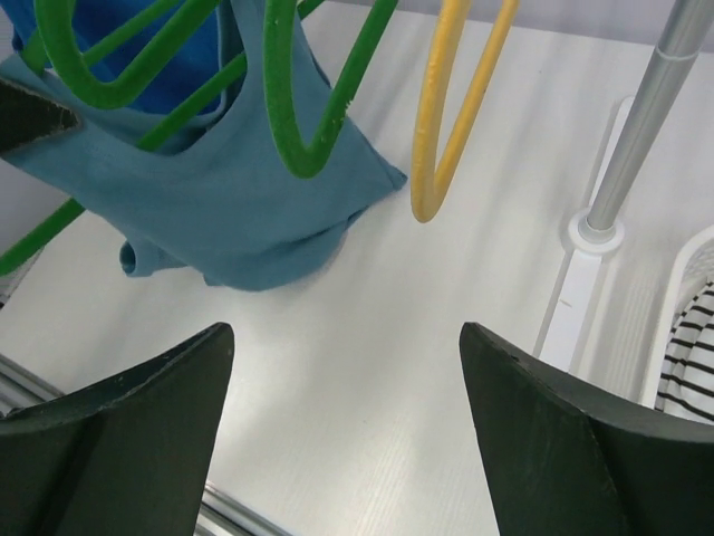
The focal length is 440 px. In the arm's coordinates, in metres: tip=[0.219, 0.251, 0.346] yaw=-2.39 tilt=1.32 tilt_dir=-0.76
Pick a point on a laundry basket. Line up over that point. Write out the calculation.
Laundry basket: pixel (693, 267)
Where the gripper would land: (417, 429)
Gap right in the picture ≈ 0.271 m
Gap up in the picture ≈ 0.134 m
Picture right, in the arm's axes = (cos(yaw), sin(yaw)) = (cos(-2.39), sin(-2.39)) = (-0.731, -0.683)
Picture up, in the arm's axes = (-sin(yaw), cos(yaw)) = (0.683, -0.731)
Move = gap right * picture right + gap up * picture up = 0.271 * (-0.731, -0.683) + 0.134 * (0.683, -0.731) = (-0.107, -0.283) m
New position = tip + move = (0.219, 0.251) + (-0.107, -0.283) = (0.112, -0.032) m
Length of the move = sqrt((-0.107)^2 + (-0.283)^2) = 0.303 m
Lined up already (within 0.02 m)? 0.303 >= 0.02, so no
